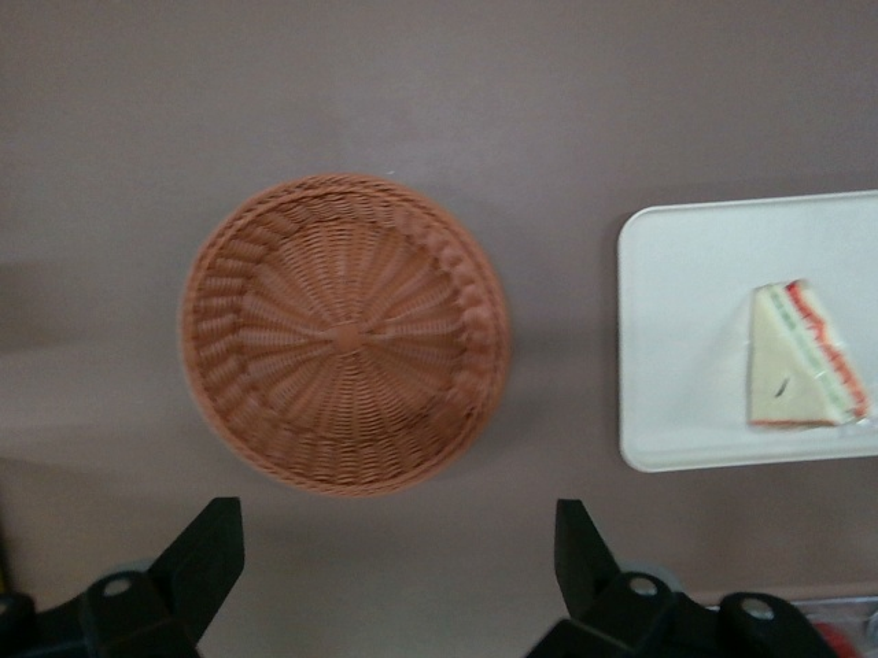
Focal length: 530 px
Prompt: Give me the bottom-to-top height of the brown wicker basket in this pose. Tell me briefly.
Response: The brown wicker basket rises 2.4 in from the table.

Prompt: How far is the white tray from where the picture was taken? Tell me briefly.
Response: The depth of the white tray is 20.2 in.

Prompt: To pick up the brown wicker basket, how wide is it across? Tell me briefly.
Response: Edge to edge, the brown wicker basket spans 11.3 in.

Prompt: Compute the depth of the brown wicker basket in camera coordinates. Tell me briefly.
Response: Relative to the camera, the brown wicker basket sits at a depth of 20.1 in.

